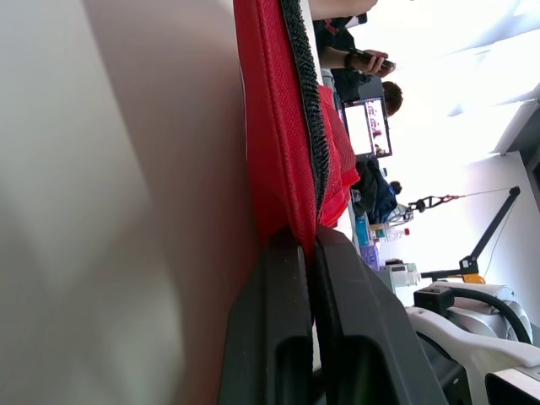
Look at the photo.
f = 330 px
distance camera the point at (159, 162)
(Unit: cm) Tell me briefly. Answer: Roughly 9.6 centimeters.
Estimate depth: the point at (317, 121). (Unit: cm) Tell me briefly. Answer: Roughly 8.1 centimeters from the viewpoint.
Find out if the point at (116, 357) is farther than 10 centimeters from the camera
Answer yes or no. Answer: no
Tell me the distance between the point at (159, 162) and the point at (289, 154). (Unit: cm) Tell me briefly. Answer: Around 4.1 centimeters.
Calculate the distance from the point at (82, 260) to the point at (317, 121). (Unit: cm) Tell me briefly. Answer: roughly 6.2 centimeters
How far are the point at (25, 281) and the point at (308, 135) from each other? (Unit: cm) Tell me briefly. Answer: That's roughly 6.5 centimeters.
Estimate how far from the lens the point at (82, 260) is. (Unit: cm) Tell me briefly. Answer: Approximately 7.2 centimeters.
